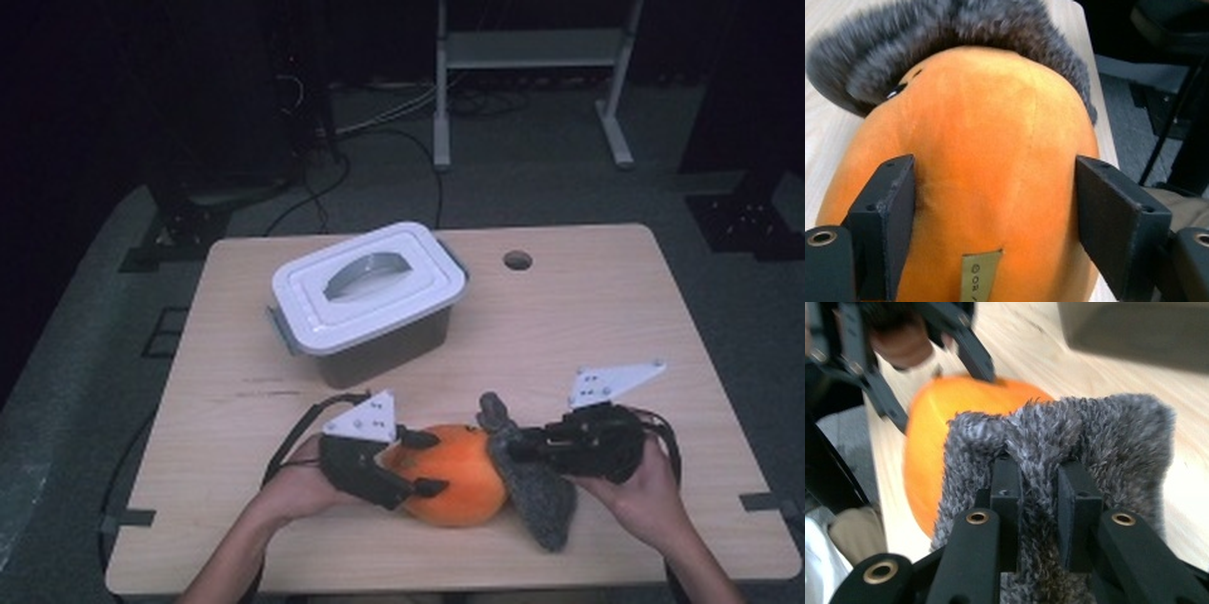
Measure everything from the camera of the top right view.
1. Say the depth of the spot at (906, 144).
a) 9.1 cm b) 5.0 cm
a
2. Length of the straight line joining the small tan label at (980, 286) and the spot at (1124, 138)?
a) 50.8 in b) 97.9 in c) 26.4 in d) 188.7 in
a
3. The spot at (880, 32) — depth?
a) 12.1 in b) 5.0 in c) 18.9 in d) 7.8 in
b
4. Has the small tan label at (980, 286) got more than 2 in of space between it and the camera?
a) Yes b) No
a
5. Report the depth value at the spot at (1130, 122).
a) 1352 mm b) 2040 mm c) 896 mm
a
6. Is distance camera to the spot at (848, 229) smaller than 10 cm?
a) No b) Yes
b
